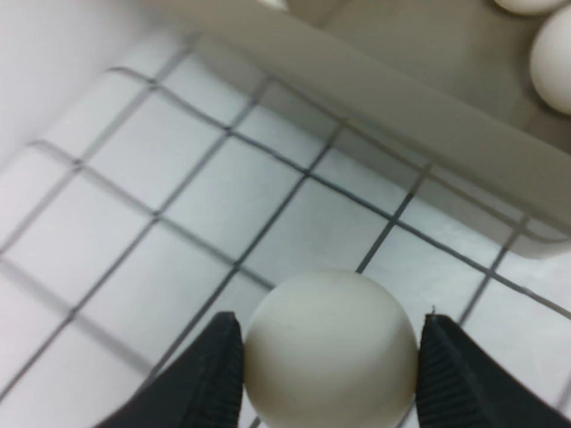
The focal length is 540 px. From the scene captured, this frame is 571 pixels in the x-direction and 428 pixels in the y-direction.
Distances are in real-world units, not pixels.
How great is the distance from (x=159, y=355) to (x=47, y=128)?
0.11 meters

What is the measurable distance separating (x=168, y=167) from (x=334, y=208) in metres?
0.07

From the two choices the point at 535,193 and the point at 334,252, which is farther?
the point at 334,252

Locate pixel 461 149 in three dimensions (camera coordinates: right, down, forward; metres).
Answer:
(0.034, -0.012, 0.101)

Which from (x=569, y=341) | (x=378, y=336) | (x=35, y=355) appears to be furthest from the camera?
(x=35, y=355)

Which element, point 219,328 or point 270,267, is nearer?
point 219,328

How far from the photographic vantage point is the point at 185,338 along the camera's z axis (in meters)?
0.19

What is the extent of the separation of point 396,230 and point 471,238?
0.03 metres

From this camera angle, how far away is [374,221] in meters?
0.20

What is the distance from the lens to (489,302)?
0.588 ft

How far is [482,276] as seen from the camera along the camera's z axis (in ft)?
0.60

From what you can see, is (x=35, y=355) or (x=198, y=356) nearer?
(x=198, y=356)

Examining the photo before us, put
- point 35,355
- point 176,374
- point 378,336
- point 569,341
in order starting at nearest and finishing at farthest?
point 176,374, point 378,336, point 569,341, point 35,355

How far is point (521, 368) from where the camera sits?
16.9cm

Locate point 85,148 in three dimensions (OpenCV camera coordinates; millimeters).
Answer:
(-82, -27, 229)

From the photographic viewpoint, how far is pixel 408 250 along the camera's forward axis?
191 mm

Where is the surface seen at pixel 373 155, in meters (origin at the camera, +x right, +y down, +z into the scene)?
(0.030, -0.020, 0.185)

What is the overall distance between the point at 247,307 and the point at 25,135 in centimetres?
12.1

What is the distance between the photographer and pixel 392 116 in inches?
4.16

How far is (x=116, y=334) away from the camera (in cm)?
19.4

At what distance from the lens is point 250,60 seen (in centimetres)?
12.0

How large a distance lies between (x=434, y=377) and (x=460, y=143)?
45 millimetres

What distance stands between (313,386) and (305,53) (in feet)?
0.23
